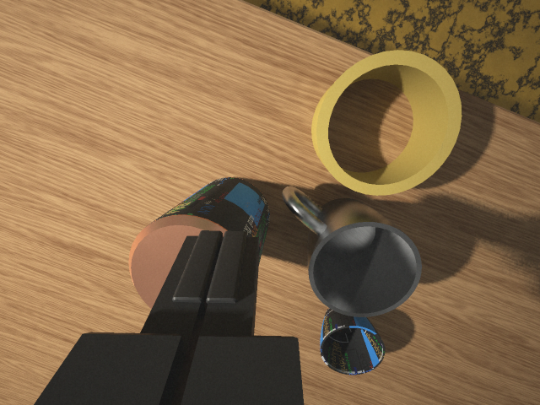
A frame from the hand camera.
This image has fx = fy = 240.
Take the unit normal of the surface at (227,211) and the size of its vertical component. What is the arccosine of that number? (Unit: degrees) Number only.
90
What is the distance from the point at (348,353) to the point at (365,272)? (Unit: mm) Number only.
101
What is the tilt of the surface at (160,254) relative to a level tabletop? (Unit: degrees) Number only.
0
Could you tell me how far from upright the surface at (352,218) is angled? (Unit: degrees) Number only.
1
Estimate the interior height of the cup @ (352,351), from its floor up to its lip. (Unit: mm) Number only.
40
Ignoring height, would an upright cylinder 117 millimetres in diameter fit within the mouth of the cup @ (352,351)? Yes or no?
No
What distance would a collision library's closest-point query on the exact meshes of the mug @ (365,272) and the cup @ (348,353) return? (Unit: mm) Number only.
39
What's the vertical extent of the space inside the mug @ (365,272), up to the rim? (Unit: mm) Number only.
69
